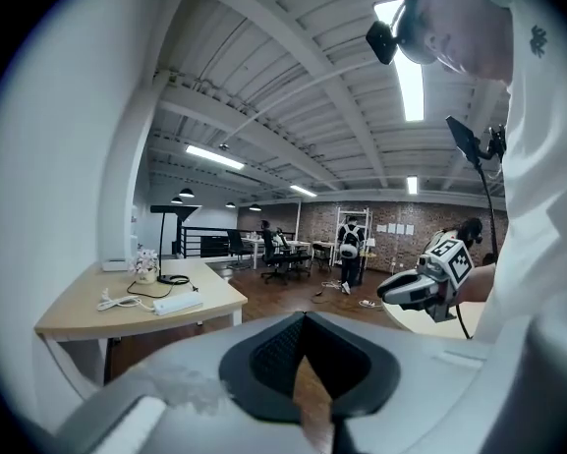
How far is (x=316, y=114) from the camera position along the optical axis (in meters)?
2.00

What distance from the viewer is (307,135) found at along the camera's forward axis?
2.58 metres

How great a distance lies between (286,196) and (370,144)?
3.73 meters

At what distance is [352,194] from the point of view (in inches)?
170.46

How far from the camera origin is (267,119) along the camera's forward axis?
227.4 cm

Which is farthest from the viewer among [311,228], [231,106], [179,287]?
[311,228]

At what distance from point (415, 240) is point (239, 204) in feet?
19.89

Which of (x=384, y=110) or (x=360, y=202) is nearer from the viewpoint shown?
(x=384, y=110)

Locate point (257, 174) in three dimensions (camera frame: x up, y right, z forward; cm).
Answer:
(161.7, -79.5, 446.3)

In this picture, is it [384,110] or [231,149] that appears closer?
[384,110]

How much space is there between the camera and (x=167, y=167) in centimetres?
412.8

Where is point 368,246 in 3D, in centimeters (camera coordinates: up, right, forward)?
(-42.5, 193.3, 303.2)

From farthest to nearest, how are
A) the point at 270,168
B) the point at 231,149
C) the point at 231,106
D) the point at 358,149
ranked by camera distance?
the point at 270,168
the point at 231,149
the point at 358,149
the point at 231,106

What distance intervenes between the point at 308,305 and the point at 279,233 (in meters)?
1.74

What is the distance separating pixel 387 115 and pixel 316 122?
1.11 meters

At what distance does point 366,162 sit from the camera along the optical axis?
300.8 cm

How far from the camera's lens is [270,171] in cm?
444.5

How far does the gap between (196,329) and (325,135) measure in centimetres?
347.2

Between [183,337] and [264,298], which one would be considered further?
[264,298]

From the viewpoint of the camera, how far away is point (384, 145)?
2259 mm

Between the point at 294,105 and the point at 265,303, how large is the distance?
2960 mm

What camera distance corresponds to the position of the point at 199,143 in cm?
303.5

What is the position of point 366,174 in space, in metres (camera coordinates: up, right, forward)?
(1.449, 2.191, 3.553)
